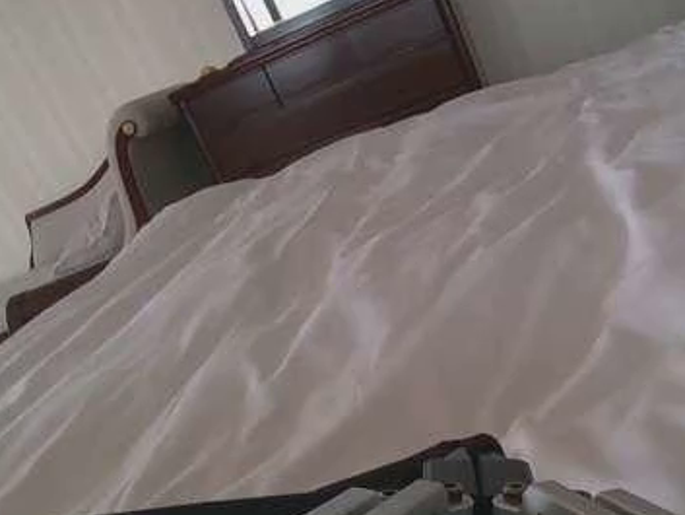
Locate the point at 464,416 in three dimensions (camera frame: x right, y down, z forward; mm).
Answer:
(70, 92, 428)

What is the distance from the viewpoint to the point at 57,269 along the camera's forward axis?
3266mm

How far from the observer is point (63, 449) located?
2.067ft

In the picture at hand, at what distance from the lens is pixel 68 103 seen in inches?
146.26

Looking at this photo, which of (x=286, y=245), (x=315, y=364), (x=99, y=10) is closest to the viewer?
(x=315, y=364)

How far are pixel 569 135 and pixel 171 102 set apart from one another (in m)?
2.458

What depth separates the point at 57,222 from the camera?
149.66 inches

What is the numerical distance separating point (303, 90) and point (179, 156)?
0.636 meters

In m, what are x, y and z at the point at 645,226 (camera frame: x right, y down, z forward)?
(0.213, -0.022, 0.517)

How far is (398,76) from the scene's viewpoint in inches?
115.09

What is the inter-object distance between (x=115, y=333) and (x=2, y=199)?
338.4 centimetres

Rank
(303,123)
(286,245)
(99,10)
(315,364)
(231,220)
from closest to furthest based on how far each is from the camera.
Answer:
(315,364) < (286,245) < (231,220) < (303,123) < (99,10)

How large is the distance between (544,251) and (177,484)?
0.307 metres

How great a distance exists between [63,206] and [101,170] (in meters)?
0.258

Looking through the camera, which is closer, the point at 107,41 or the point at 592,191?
the point at 592,191

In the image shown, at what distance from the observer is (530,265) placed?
553 mm

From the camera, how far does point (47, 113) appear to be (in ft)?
12.318

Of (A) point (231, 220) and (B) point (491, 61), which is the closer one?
(A) point (231, 220)

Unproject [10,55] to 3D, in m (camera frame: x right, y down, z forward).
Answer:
(-1.487, -0.909, 3.690)

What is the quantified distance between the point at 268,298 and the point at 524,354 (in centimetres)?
35.9

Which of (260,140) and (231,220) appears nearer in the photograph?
(231,220)

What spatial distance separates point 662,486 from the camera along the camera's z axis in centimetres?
29.2

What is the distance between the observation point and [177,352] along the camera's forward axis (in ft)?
2.359
